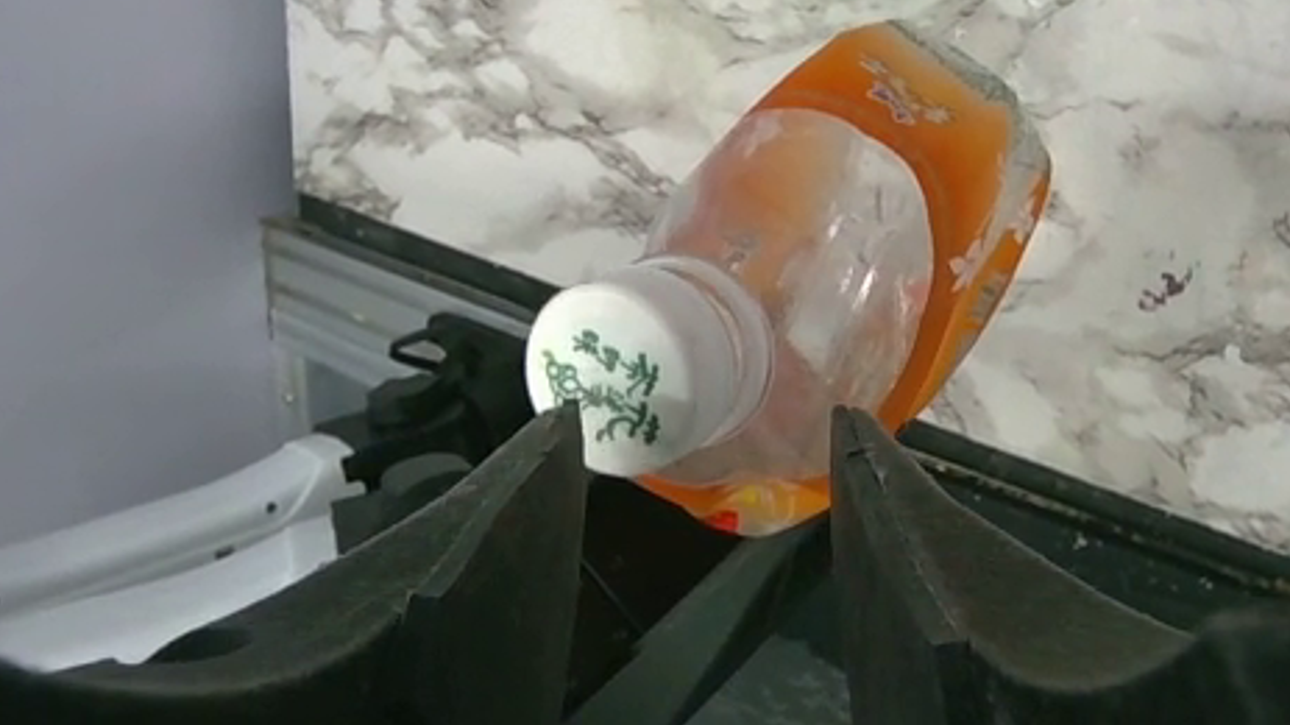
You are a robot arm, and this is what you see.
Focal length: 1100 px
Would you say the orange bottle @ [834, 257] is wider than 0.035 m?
Yes
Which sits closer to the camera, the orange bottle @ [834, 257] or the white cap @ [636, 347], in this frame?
The closer one is the white cap.
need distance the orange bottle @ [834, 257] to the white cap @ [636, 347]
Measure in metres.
Close to 0.050 m.
